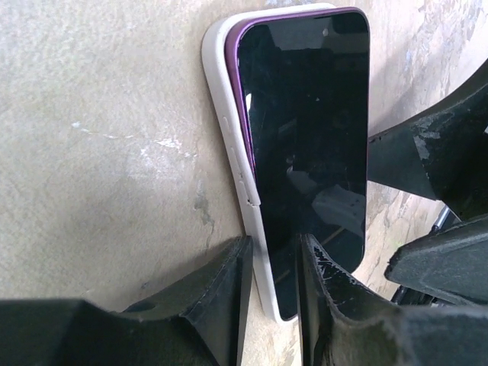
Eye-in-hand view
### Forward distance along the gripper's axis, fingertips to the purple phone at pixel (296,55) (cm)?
around 3.7cm

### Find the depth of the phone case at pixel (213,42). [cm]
around 10.8cm

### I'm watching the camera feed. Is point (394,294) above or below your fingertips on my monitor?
below

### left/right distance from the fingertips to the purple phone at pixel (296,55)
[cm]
right 1.0cm

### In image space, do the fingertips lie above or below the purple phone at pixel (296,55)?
below

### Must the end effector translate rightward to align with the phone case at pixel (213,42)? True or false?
false

